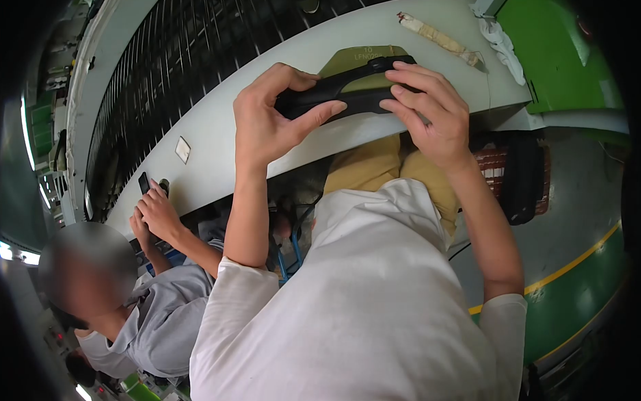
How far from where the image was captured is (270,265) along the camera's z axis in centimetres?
68.9

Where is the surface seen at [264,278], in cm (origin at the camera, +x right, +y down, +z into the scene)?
(-10.0, 13.8, 34.7)

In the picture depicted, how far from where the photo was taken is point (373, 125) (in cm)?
30.8

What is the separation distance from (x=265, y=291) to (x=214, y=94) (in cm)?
41.6

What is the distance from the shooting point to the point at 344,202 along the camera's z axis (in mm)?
439

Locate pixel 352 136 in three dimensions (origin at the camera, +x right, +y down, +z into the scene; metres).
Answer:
(0.052, -0.104, 0.325)

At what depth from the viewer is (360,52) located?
243 mm

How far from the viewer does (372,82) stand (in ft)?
0.73

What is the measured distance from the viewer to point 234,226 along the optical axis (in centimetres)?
31.0

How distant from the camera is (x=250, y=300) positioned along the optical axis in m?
0.28

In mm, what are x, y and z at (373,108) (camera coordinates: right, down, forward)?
(72, -125, 261)

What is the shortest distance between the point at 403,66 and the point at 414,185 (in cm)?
28.5

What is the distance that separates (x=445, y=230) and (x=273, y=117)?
1.430 feet

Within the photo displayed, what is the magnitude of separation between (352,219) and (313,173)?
0.78 m

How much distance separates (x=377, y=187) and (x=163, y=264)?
733mm

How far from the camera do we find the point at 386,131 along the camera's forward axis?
0.31m

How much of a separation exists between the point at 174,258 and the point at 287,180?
0.84 m

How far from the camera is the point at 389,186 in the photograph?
0.45 meters
